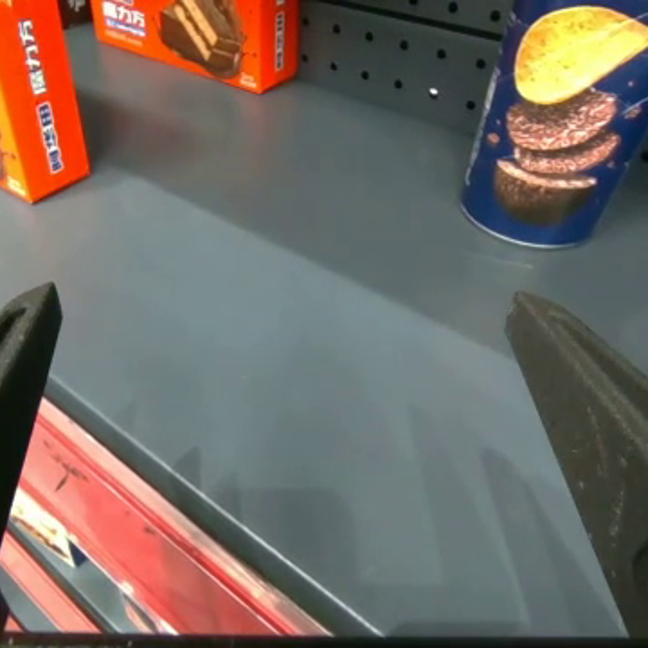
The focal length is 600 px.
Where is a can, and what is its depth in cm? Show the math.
Location: (594, 54)
Opposite edges: (500, 63), (641, 137)
Span in pixels = √((641 - 500)² + (137 - 63)²) = 159 px
Real span ≈ 7.1 cm
Depth = focal length · real span / span in pixels = 600 · 7.1 / 159 = 26.8 cm
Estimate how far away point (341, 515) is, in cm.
20.6
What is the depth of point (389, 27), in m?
0.381
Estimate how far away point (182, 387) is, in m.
0.243
